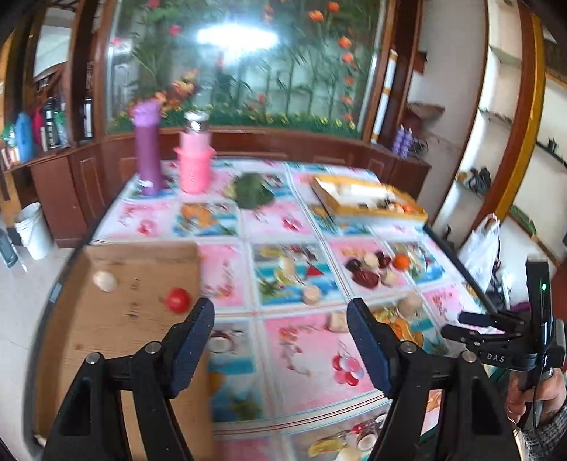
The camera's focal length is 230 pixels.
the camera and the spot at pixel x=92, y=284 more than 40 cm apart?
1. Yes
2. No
2

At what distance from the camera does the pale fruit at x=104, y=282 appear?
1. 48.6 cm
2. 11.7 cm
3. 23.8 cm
3

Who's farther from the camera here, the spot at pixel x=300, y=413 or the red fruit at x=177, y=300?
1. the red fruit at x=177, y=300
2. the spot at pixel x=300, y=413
1

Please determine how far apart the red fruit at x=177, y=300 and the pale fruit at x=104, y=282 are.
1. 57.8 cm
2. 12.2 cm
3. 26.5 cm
2

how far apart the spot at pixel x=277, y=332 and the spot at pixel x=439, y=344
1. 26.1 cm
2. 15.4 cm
1

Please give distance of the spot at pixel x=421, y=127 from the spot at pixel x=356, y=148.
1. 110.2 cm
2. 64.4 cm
2

